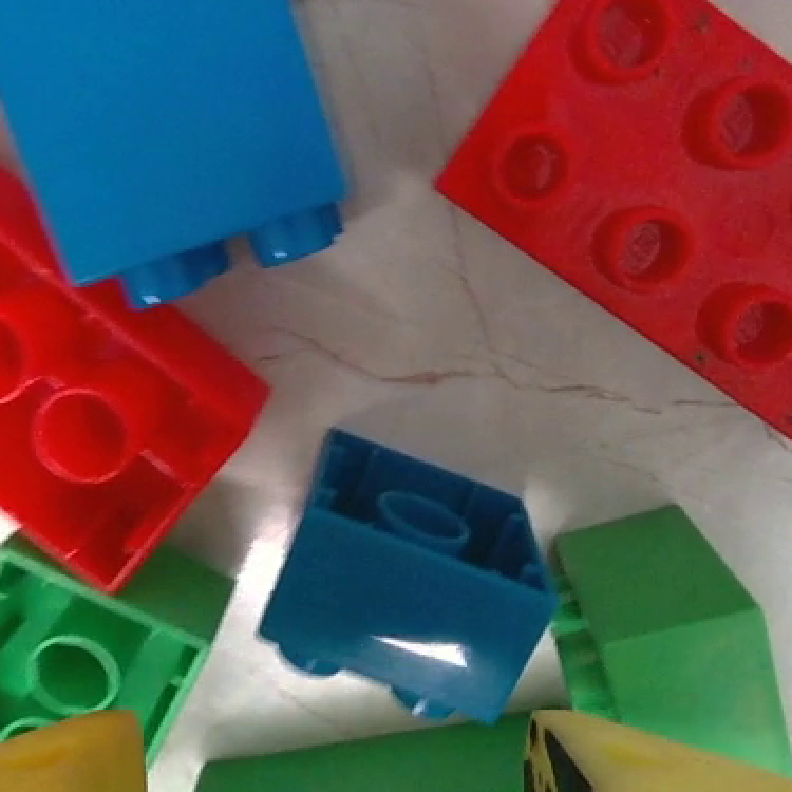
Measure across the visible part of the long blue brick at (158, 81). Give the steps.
Physical size ≈ 3.2 cm
Edge pixels: (10, 130), (301, 35)
Size in pixels = √((301 - 10)² + (130 - 35)²) = 306 px
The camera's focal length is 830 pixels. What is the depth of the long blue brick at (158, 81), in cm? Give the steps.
Distance from the camera = focal length · physical size / size in pixels = 830 · 3.2 / 306 = 8.7 cm
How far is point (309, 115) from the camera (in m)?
0.08
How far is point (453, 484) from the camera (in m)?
0.12
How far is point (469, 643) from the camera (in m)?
0.10
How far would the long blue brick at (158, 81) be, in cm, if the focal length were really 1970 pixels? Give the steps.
Distance from the camera = focal length · physical size / size in pixels = 1970 · 3.2 / 306 = 20.6 cm
